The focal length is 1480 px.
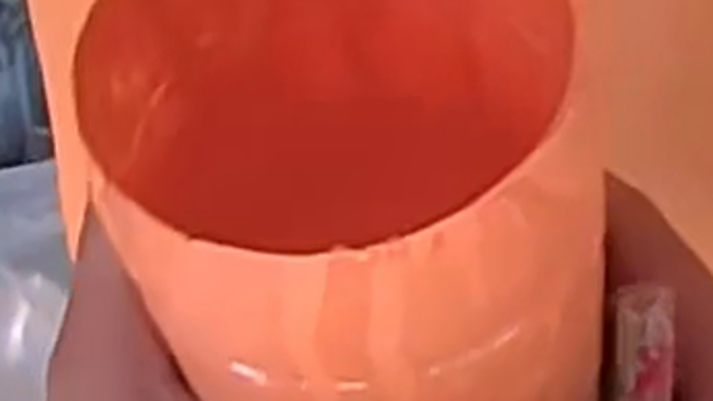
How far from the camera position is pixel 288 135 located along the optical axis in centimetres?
30.9

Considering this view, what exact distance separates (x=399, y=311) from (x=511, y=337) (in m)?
0.03

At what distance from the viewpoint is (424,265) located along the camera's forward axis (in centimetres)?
21.9

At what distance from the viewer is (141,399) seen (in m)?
0.28

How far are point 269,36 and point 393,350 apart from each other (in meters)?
0.09

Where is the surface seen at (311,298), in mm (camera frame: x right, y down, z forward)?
(-7, 15, 221)

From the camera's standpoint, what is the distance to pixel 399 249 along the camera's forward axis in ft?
0.71

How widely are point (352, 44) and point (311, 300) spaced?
3.73 inches

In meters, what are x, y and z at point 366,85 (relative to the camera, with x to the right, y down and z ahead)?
(0.002, -0.024, 0.312)

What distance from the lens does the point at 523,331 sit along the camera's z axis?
0.833 feet

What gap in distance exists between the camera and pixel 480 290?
22.9 centimetres

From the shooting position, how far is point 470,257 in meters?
0.22

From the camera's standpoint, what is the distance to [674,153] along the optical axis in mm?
533

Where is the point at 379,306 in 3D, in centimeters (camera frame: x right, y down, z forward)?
(0.3, 1.6, 22.3)

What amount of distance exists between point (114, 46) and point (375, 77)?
6.6 cm

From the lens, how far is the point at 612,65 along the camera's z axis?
0.52 meters

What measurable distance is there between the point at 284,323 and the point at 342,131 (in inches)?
3.70
